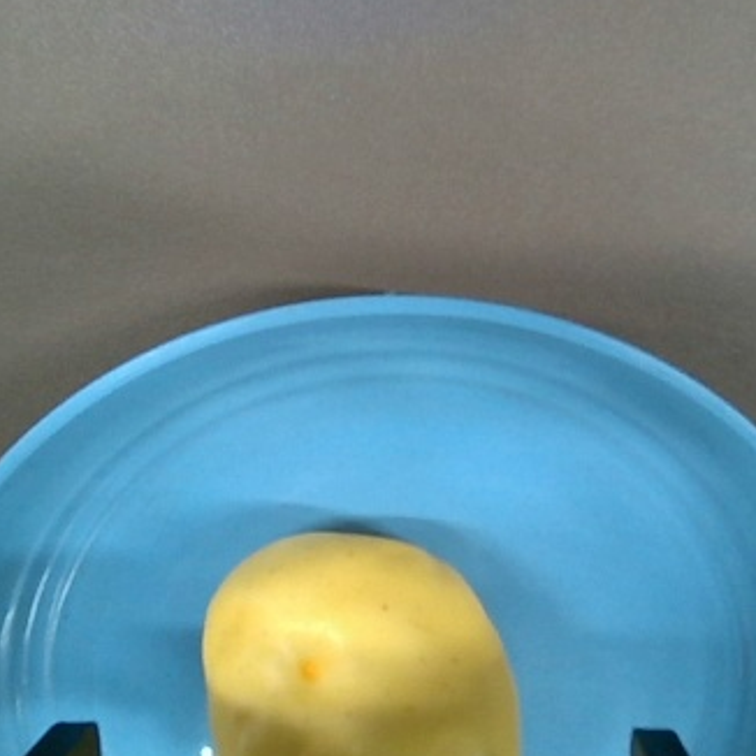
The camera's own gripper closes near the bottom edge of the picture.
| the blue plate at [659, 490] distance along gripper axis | 0.8 inches |
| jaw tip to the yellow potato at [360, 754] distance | 0.5 inches |
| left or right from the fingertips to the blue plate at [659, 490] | Right |
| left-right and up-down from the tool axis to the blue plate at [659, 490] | 2.2 inches to the right; 1.7 inches up |
